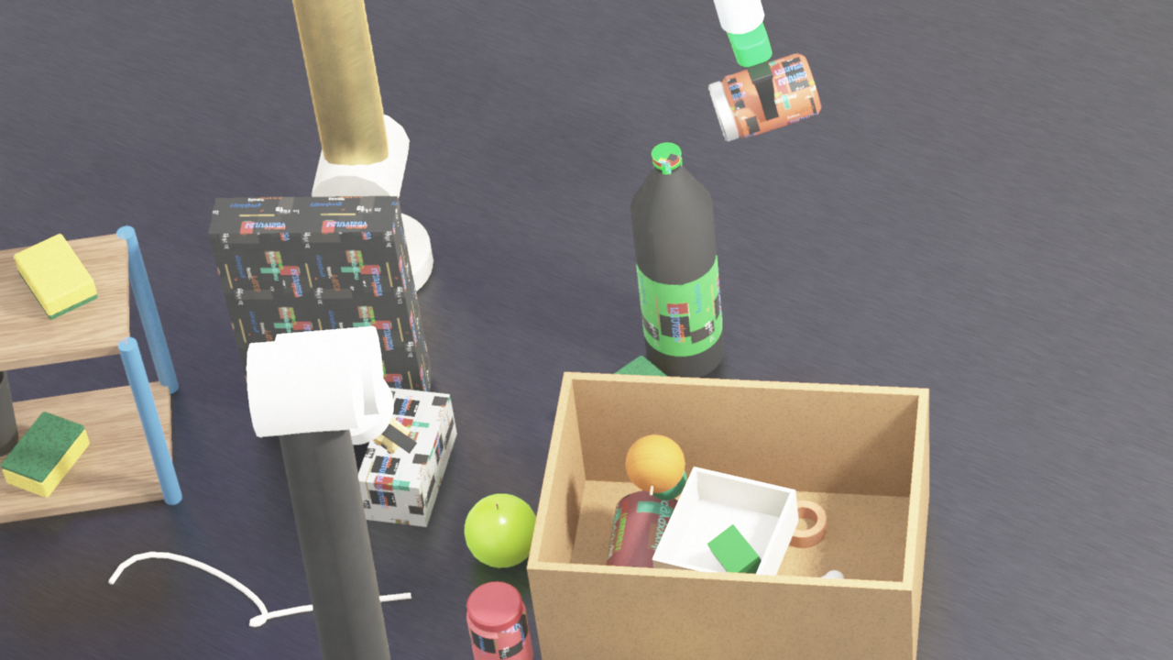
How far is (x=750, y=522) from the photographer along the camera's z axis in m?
3.12

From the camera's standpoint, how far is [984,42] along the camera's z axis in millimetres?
3696

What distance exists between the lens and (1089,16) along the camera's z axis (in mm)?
3712

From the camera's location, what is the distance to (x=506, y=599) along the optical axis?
10.037 feet

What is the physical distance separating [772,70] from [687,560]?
0.54 metres

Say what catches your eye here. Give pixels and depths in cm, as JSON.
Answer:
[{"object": "sponge", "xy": [45, 454], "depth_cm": 331.9}, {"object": "jar", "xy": [747, 104], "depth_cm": 322.6}]

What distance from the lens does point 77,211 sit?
3.64 meters

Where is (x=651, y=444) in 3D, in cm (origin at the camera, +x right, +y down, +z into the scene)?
(6.6, 11.6, 307.8)

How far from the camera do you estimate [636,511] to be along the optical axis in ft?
10.32

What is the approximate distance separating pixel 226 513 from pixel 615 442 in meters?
0.44

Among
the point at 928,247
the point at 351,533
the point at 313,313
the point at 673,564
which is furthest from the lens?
the point at 928,247

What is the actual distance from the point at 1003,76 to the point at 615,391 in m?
0.78

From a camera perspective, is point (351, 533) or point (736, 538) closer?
point (351, 533)

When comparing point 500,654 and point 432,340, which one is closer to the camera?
point 500,654

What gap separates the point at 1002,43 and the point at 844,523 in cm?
77.3

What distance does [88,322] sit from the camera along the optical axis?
124.39 inches

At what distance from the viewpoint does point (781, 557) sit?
3084mm

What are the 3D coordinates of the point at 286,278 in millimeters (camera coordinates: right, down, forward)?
(-320, -55, 3223)
